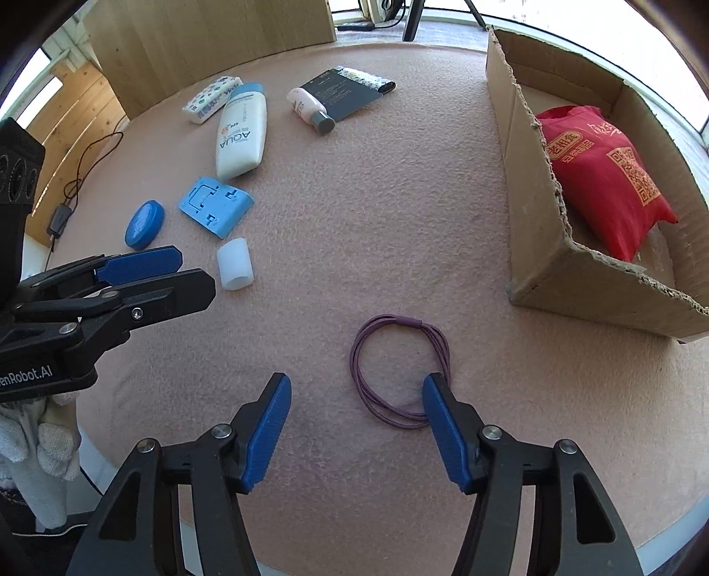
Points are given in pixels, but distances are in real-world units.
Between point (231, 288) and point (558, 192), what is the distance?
16.9 centimetres

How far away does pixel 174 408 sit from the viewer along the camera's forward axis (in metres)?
0.141

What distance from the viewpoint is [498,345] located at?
0.121 metres

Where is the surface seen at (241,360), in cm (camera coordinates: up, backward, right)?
(-3.0, -14.2, -6.4)

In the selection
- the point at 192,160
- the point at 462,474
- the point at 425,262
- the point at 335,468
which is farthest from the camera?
the point at 192,160

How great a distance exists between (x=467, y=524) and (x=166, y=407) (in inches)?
7.61

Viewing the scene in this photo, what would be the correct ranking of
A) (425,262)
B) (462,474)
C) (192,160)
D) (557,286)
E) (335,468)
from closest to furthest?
(462,474)
(557,286)
(335,468)
(425,262)
(192,160)

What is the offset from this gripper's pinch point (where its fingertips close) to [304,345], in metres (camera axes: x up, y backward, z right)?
(0.017, -0.009, -0.028)

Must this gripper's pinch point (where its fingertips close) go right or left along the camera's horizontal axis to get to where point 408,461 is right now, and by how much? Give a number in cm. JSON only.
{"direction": "right", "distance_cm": 2.4}

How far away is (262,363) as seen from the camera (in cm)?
13.9

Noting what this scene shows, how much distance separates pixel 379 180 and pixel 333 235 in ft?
0.160

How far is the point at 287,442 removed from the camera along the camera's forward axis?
12.5 centimetres

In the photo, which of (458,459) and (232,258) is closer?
(458,459)

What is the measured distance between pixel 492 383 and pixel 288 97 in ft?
0.884

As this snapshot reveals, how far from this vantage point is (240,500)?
118mm

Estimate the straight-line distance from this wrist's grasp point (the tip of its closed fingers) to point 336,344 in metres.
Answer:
0.022

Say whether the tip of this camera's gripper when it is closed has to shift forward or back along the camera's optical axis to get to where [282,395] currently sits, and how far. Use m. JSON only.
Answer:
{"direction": "back", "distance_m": 0.023}

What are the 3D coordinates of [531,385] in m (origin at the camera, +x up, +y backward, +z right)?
(-0.039, -0.111, 0.087)

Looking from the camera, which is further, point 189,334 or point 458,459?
point 189,334

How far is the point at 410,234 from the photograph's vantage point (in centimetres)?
14.5

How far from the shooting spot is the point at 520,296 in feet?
0.375

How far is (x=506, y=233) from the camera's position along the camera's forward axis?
13.6 cm

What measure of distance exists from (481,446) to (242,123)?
0.846 ft

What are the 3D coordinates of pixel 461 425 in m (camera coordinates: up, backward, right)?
(-0.039, -0.079, 0.035)

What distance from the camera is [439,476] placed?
10.8cm

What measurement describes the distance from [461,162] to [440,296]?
0.318ft

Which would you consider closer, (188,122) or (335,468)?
(335,468)
